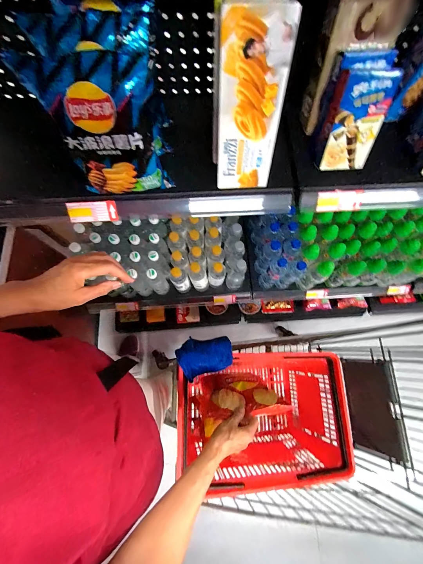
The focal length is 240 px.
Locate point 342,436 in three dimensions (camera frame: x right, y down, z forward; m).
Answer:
(0.391, 0.461, 0.719)

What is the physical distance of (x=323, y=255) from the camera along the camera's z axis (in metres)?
0.86

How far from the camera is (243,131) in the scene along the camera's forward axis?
381 mm

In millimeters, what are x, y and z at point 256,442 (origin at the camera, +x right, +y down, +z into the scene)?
(154, 548, 820)

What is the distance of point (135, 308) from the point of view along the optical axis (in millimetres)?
1021

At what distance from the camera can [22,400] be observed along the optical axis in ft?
0.81

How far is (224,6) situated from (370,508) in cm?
103.5

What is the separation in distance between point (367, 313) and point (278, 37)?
1.35 m

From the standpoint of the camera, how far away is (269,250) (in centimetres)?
84.0

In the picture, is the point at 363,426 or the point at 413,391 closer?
the point at 413,391

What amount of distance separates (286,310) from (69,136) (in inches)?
47.29

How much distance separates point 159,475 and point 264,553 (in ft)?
4.58

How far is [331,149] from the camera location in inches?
17.96

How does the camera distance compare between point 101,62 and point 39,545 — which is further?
point 101,62

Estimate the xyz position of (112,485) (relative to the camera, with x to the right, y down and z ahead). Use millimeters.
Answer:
(-112, 231, 274)

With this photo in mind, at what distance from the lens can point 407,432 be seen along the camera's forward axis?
0.64 meters

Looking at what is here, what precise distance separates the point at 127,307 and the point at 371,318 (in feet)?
4.08

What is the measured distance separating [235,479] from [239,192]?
0.70m

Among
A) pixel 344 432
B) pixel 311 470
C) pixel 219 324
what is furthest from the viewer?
pixel 219 324

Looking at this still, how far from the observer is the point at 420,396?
0.63m

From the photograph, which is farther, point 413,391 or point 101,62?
point 413,391

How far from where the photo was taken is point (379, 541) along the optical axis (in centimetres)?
127.0

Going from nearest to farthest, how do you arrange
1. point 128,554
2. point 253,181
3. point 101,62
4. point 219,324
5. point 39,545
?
point 39,545 < point 101,62 < point 128,554 < point 253,181 < point 219,324
